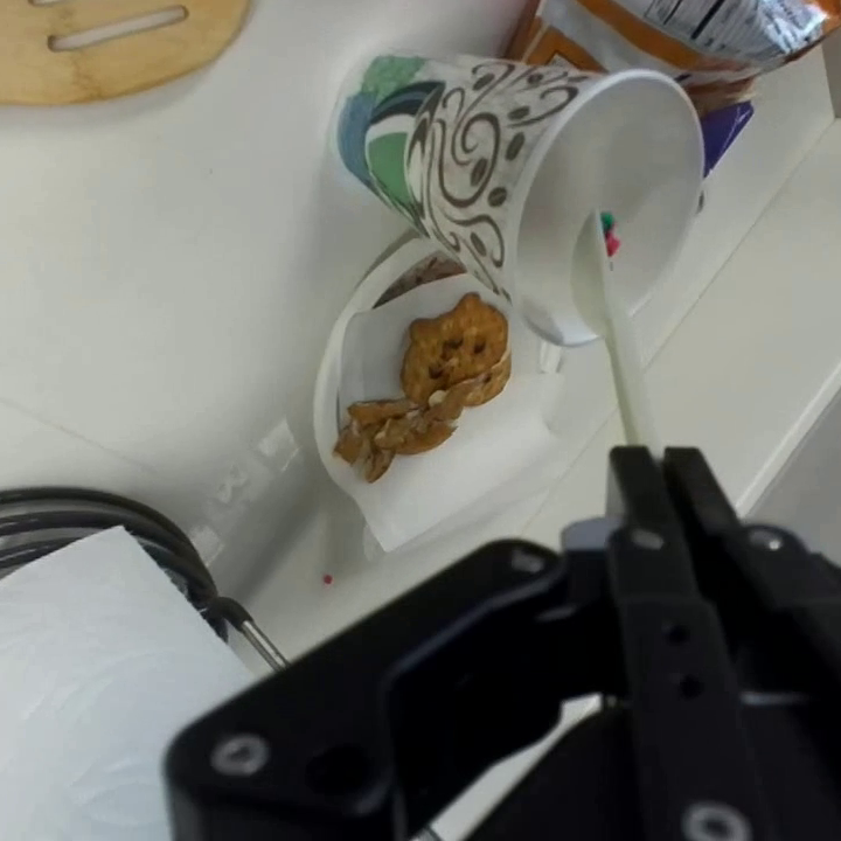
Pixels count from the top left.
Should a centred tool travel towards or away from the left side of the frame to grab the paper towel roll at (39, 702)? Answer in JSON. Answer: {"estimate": "towards"}
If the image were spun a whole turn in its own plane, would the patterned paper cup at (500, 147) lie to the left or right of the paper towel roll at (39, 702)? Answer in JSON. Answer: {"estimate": "right"}
